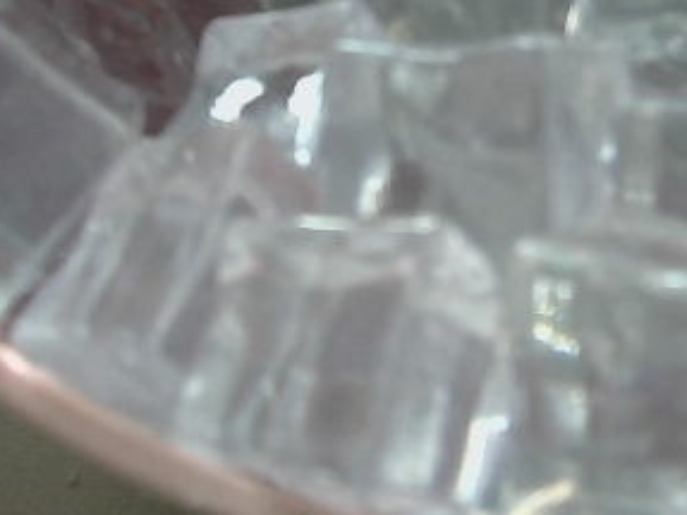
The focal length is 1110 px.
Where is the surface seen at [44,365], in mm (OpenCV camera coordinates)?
(-25, 9, 95)

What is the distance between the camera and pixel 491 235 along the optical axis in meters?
0.10

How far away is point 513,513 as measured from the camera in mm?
87

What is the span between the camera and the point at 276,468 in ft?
0.30

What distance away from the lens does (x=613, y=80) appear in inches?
4.64

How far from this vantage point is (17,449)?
0.19 meters

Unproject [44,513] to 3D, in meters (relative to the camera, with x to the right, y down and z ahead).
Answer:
(-0.047, 0.040, 0.181)

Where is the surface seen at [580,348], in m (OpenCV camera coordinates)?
(0.019, 0.007, 0.091)

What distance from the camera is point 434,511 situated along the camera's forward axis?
0.09 metres

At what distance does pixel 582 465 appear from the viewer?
0.09 meters

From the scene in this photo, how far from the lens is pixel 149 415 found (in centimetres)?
9.7

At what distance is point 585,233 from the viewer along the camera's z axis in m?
0.10
